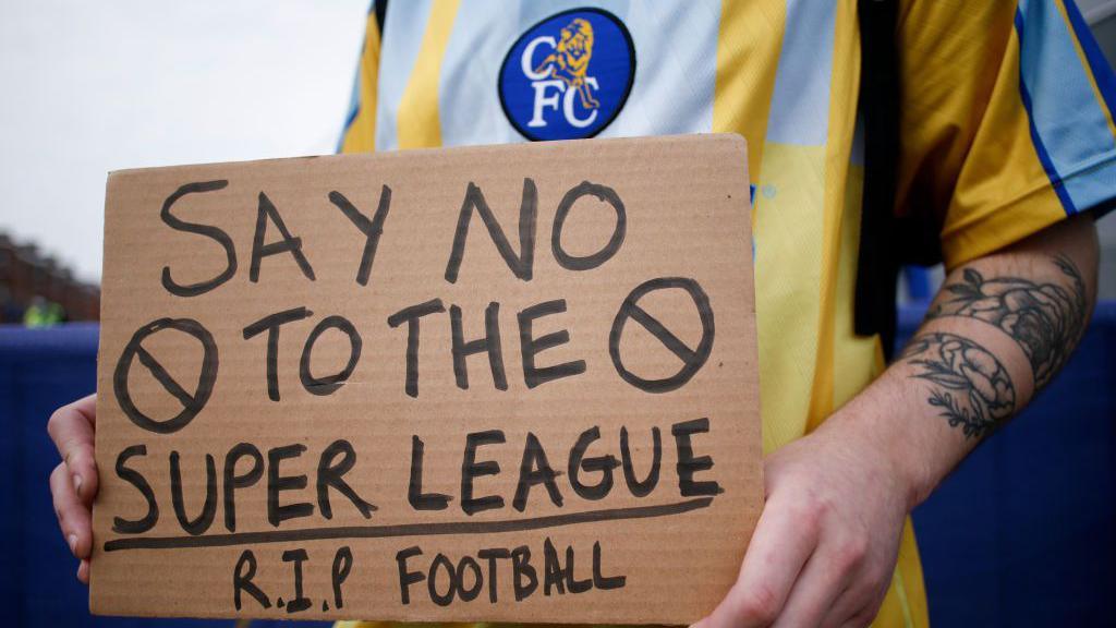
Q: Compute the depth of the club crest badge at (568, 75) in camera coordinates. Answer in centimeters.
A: about 44.0 cm
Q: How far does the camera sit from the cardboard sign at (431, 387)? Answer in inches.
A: about 14.6 in
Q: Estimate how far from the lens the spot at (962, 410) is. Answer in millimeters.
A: about 397 mm
